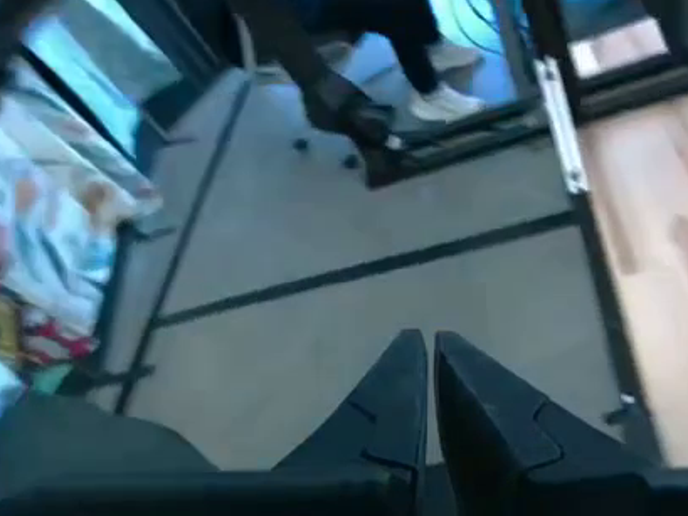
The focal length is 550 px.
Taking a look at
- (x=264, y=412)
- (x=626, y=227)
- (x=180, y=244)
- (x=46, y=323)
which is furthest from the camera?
(x=180, y=244)

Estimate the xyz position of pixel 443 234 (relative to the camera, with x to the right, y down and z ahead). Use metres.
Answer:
(0.337, -0.080, 1.826)

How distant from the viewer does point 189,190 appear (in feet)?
9.30

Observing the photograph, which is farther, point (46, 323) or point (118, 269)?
point (118, 269)

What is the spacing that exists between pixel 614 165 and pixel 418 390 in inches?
23.86

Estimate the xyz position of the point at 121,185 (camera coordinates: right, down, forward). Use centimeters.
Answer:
(-100.7, -33.1, 257.9)

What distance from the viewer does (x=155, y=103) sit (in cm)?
316.1

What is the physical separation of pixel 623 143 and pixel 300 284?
149.0 cm

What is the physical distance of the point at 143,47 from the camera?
2962 millimetres

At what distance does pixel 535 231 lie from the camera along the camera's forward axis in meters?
1.64

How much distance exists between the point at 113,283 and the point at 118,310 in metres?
0.12

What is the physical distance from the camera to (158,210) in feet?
9.30

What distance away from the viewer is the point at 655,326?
455mm

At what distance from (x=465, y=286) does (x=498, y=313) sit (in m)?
0.16

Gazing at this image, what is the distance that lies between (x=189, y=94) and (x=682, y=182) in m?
3.15

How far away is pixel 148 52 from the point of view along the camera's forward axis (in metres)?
2.99

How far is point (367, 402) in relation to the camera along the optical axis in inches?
2.85

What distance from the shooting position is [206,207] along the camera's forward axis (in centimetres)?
269.2

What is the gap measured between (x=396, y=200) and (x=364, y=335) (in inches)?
23.29

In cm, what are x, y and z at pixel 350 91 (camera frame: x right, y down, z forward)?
(1.0, -20.9, 68.8)

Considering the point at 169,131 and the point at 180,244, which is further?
the point at 169,131

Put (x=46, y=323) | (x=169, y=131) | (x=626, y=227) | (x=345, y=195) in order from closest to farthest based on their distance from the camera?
(x=626, y=227), (x=46, y=323), (x=345, y=195), (x=169, y=131)

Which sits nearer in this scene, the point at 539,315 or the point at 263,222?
the point at 539,315
